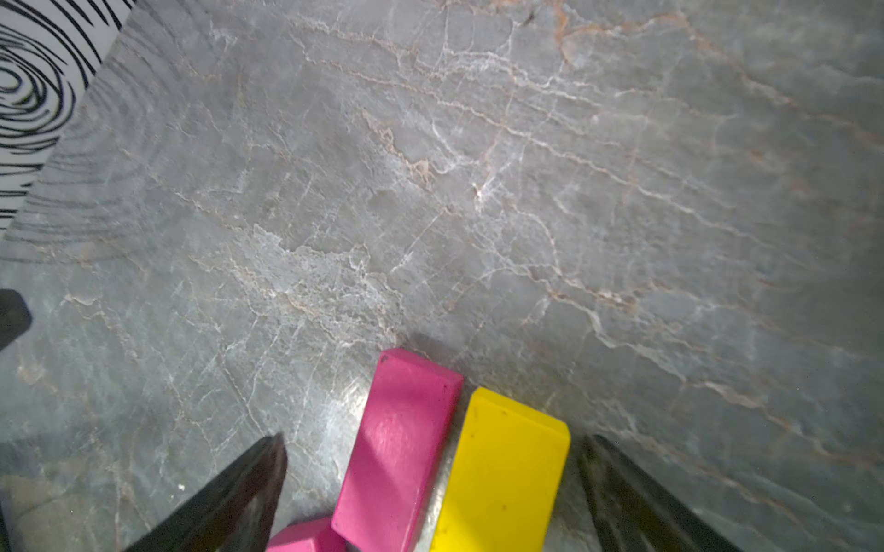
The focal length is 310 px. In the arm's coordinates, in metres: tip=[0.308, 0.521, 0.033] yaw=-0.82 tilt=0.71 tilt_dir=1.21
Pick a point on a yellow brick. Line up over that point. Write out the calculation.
Yellow brick: pixel (502, 473)
Where the gripper would land: (441, 444)
Error right in the image ≈ 0.019 m
Error up in the image ≈ -0.006 m
Image right, in the arm's axes = (cos(yaw), sin(yaw)) = (cos(-0.82), sin(-0.82)) = (0.682, -0.731)
Image up, in the arm's axes = (-sin(yaw), cos(yaw)) = (0.731, 0.682)
Move = error right × image right + error up × image up = 0.019 × (0.682, -0.731) + (-0.006) × (0.731, 0.682) = (0.009, -0.018) m
Target = tip + move = (0.308, 0.521) + (0.009, -0.018) = (0.317, 0.503) m
Distance to move = √(0.009² + (-0.018)²) = 0.02012 m
Lined up already (within 0.02 m)? 0.02012 ≥ 0.02, so no
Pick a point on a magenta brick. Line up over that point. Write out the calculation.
Magenta brick: pixel (397, 449)
Where the gripper would land: (441, 444)
Error right in the image ≈ -0.017 m
Error up in the image ≈ -0.003 m
Image right, in the arm's axes = (cos(yaw), sin(yaw)) = (cos(-0.82), sin(-0.82)) = (0.682, -0.731)
Image up, in the arm's axes = (-sin(yaw), cos(yaw)) = (0.731, 0.682)
Move = error right × image right + error up × image up = -0.017 × (0.682, -0.731) + (-0.003) × (0.731, 0.682) = (-0.014, 0.010) m
Target = tip + move = (0.308, 0.521) + (-0.014, 0.010) = (0.294, 0.531) m
Distance to move = √((-0.014)² + 0.010²) = 0.017 m
Lined up already (within 0.02 m)? 0.017 < 0.02, so yes
